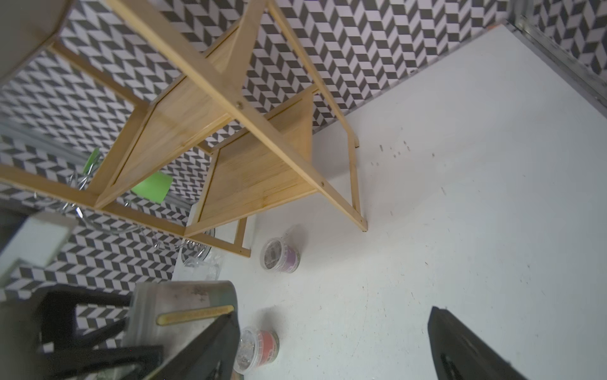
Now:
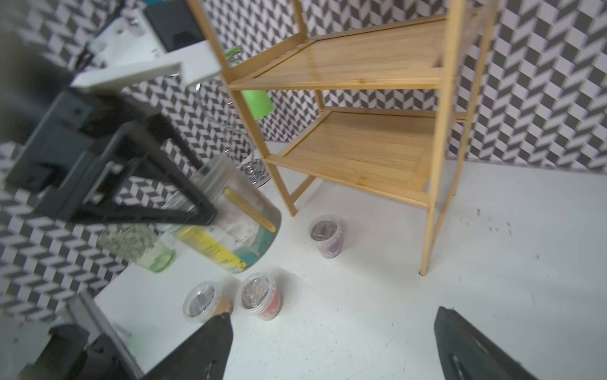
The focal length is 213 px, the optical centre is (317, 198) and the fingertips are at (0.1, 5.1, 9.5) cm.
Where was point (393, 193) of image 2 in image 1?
[290, 196]
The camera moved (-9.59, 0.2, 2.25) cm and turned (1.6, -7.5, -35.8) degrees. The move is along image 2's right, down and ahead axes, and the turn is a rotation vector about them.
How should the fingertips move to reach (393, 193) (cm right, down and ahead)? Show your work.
Match in image 1: (290, 196)
Lens distortion: small
With the camera's turn undone = (290, 196) rotated by (-1.6, 7.5, 35.8) degrees = (321, 195)
Parallax in x = 321 - 393 = -72 px
Pixels from centre = 321 - 317 = 4 px
Depth = (focal length * move right - pixels from centre * move ahead) / parallax = (213 * (-9.59) - 4 * 2.25) / (-72) = (-2042.67 - 9) / (-72) = -2051.67 / (-72) = 28.5 cm
Right of the camera = (x - centre x) * depth / focal length = (393 - 317) * 28.5 / 213 = 10.2 cm
Down from the camera = (y - centre y) * depth / focal length = (193 - 198) * 28.5 / 213 = -0.7 cm
Offset = (right, down, depth) - fingertips = (10.2, -0.7, 28.5) - (0.1, 5.1, 9.5) = (10.1, -5.8, 19.0) cm
Between the fingers? no
